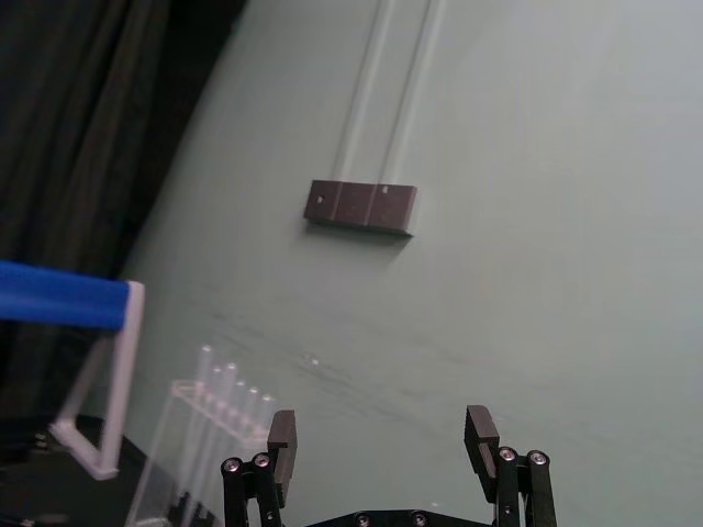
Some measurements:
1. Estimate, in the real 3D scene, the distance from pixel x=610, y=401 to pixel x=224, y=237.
Estimated: 93.2 centimetres.
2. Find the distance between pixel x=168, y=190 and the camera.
135.9 centimetres, roughly.
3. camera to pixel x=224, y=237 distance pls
Approximately 114.7 centimetres.
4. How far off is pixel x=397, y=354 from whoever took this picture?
78.8 centimetres from the camera.
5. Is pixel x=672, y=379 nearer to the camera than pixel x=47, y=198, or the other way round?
Pixel x=672, y=379 sits closer.
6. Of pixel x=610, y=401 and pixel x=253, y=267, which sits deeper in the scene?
It's pixel x=253, y=267.
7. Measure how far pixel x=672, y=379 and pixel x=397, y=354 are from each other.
Just about 40.9 centimetres.
